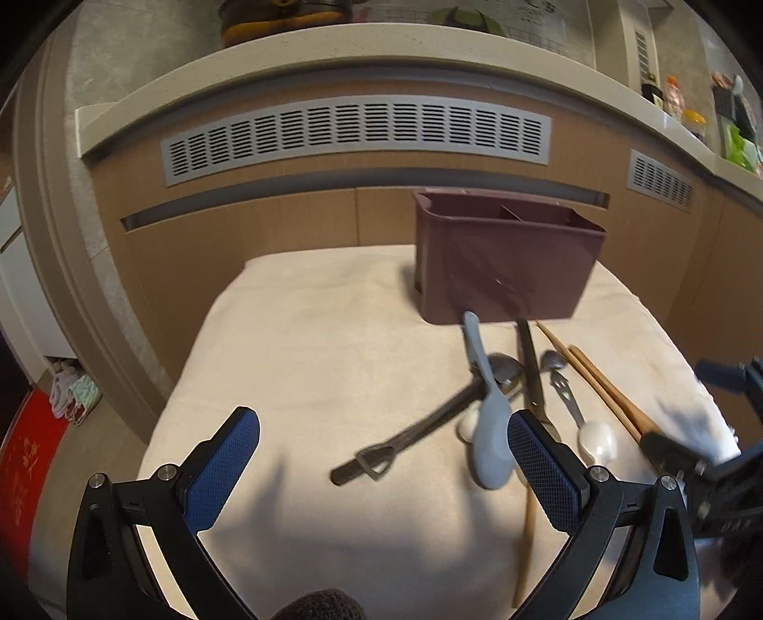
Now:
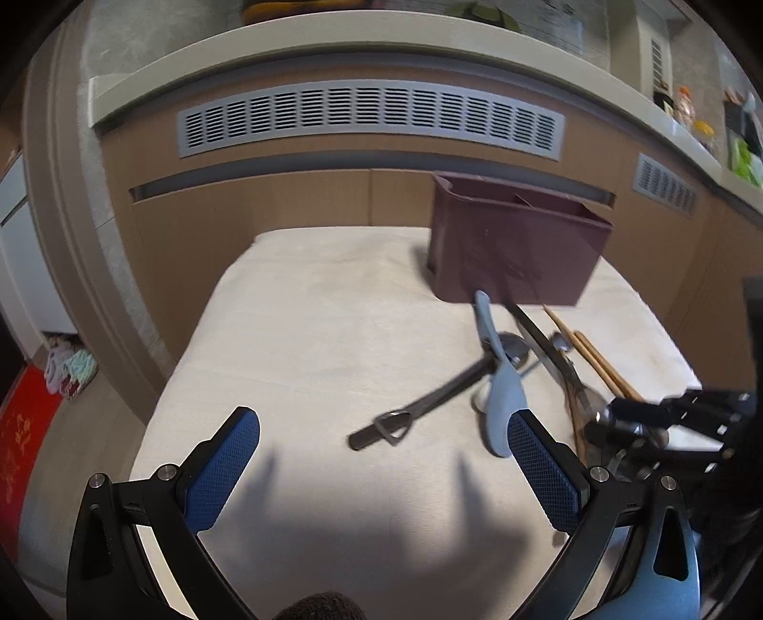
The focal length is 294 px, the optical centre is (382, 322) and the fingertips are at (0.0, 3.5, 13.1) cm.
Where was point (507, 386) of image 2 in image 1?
[496, 412]
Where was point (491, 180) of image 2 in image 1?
[476, 193]
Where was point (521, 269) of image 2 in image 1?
[512, 283]
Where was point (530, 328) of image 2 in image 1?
[522, 346]
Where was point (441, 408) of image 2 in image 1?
[425, 440]
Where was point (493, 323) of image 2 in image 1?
[482, 345]
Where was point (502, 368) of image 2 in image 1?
[491, 393]
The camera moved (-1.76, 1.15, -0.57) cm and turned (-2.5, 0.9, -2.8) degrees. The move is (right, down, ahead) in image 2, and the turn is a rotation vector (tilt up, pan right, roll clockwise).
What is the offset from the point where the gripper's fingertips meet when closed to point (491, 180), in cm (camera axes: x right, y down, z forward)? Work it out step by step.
Same point in image 1: (476, 193)
Lens distortion: too large to triangulate
Depth by eye: about 26.7 cm
Right of the camera: about 11.4 cm
Down from the camera: about -14.9 cm
From the fingertips = (right, down, depth) - fingertips = (11.4, -14.9, 26.7) - (0.0, 3.5, 13.1) = (11.4, -18.4, 13.6) cm
Between the fingers? no
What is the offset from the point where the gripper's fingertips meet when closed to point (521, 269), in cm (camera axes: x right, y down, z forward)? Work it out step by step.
Same point in image 1: (512, 283)
Lens distortion: too large to triangulate
Depth by eye: about 24.9 cm
Right of the camera: about 12.9 cm
Down from the camera: about -5.0 cm
From the fingertips = (right, down, depth) - fingertips = (12.9, -5.0, 24.9) - (0.0, 3.5, 13.1) = (12.9, -8.5, 11.8) cm
Between the fingers? no
